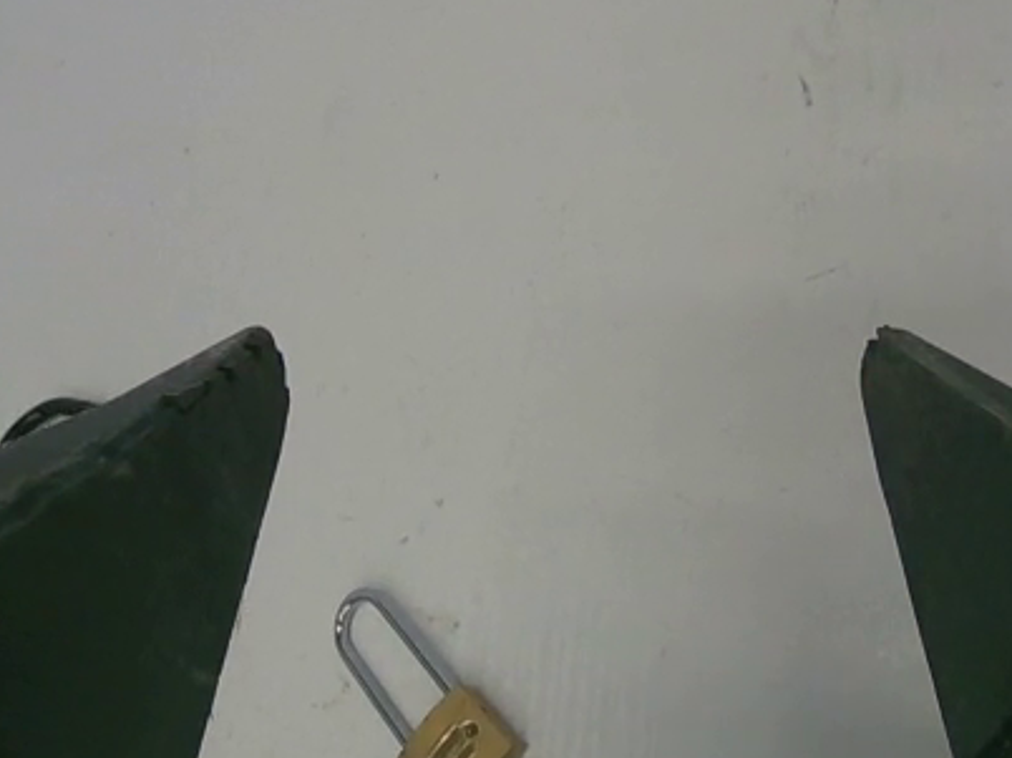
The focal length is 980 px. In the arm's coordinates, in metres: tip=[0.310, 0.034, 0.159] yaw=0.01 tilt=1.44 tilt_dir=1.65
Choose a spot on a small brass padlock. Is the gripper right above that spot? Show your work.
Small brass padlock: pixel (461, 754)
Spot straight below the gripper: (826, 549)
Offset right in the picture ~ -0.104 m
Offset up in the picture ~ -0.047 m
Picture right, in the arm's axes = (cos(yaw), sin(yaw)) = (cos(0.01), sin(0.01)) = (1.000, 0.010)
Picture up, in the arm's axes = (-sin(yaw), cos(yaw)) = (-0.010, 1.000)
Move = offset right * picture right + offset up * picture up = -0.104 * (1.000, 0.010) + (-0.047) * (-0.010, 1.000) = (-0.104, -0.048) m
Target = tip + move = (0.310, 0.034) + (-0.104, -0.048) = (0.206, -0.014) m
Distance to move = sqrt((-0.104)**2 + (-0.048)**2) = 0.115 m
Lined up (within 0.02 m)? 0.115 >= 0.02, so no
